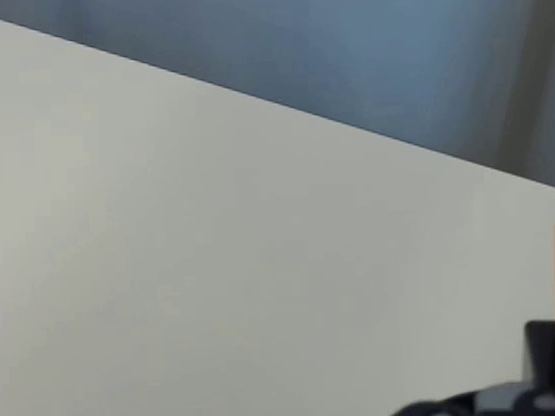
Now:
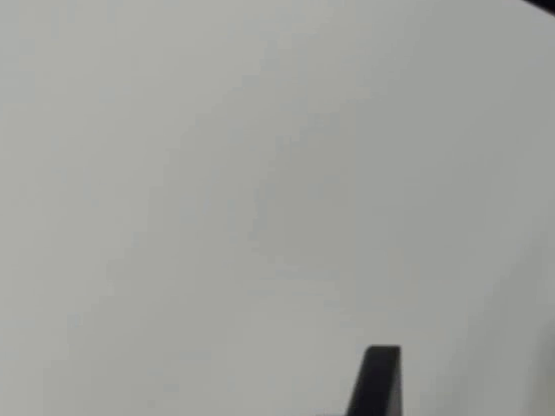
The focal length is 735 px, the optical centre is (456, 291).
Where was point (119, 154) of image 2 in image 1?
out of view
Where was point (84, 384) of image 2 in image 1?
out of view
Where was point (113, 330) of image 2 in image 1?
out of view
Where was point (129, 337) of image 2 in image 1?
out of view
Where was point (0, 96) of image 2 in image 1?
out of view
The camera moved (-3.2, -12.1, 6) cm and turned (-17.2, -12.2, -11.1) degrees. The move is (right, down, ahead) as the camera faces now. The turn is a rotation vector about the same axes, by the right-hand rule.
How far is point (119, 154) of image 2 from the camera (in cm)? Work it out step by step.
In image 1: out of view, so can't triangulate
Depth: about 27.0 cm
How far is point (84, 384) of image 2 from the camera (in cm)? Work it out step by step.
In image 1: out of view, so can't triangulate
Depth: about 24.7 cm
